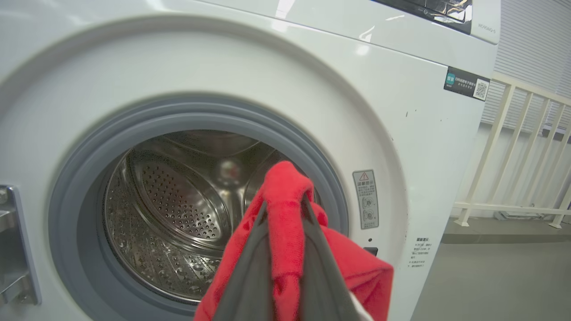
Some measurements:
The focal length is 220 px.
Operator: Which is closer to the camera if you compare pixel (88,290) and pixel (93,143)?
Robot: pixel (93,143)
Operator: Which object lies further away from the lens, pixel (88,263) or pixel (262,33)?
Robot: pixel (88,263)
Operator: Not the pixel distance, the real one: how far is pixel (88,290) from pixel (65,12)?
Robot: approximately 26.4 centimetres
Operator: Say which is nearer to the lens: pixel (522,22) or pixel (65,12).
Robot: pixel (65,12)
